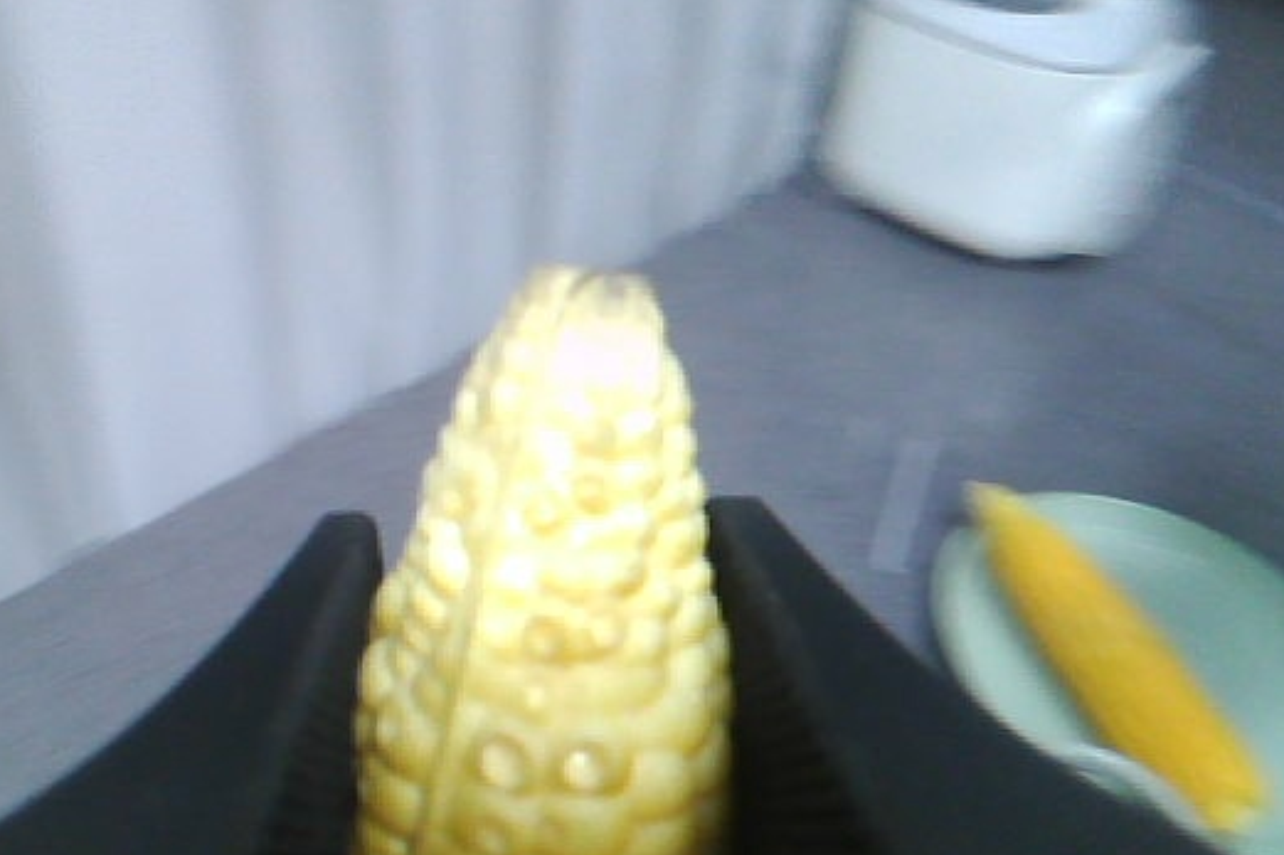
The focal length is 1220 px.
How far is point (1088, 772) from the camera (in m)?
0.547
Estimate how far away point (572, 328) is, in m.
0.107
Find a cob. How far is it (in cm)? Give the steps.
Location: (1115, 659)
Opposite edges: (1067, 688), (1154, 623)
Span in the image = √((1154 - 1067)² + (688 - 623)²) = 109 px
Actual span ≈ 5.1 cm
Depth = focal length × actual span / span in the image = 1220 × 5.1 / 109 = 57.1 cm
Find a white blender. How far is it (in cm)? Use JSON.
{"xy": [1021, 50], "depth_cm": 79.2}
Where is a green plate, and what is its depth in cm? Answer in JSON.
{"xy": [1272, 654], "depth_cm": 61.8}
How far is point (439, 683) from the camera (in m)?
0.083
